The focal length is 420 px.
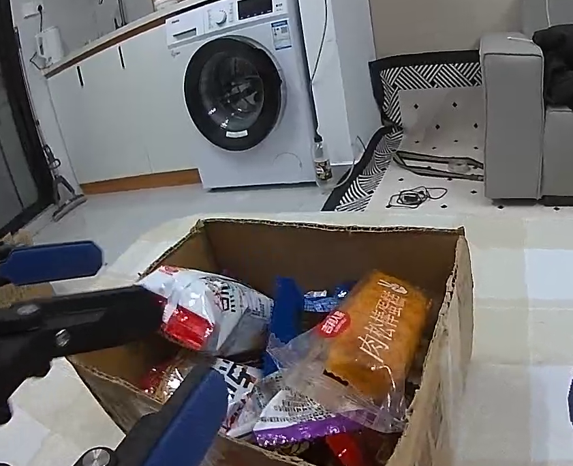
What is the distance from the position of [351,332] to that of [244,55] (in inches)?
62.72

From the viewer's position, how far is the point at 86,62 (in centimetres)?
208.5

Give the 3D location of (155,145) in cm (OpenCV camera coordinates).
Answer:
(-72.9, -46.3, 216.4)

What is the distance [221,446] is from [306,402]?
40 mm

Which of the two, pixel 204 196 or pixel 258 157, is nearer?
pixel 258 157

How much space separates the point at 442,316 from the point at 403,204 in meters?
1.326

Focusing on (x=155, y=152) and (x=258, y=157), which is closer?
(x=258, y=157)

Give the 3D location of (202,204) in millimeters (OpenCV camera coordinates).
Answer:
(-400, -133, 1938)

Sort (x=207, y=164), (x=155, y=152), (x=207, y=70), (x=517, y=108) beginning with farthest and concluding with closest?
1. (x=155, y=152)
2. (x=207, y=164)
3. (x=207, y=70)
4. (x=517, y=108)

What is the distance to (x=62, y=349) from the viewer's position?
0.381 ft

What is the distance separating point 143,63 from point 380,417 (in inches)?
84.25

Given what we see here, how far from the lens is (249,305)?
239 mm

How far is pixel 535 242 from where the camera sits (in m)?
0.354

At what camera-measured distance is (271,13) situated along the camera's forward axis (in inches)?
57.50

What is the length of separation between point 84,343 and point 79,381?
0.300 metres

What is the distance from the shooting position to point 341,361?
0.147m

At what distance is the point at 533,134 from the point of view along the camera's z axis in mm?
1095

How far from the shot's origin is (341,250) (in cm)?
26.6

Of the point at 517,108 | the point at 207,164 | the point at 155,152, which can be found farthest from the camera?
the point at 155,152

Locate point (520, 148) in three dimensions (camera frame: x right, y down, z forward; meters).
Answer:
(0.715, -0.276, 1.140)

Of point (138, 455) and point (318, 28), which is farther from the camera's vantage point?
point (318, 28)

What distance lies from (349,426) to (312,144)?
5.207ft

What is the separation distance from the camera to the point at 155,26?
178.3 centimetres
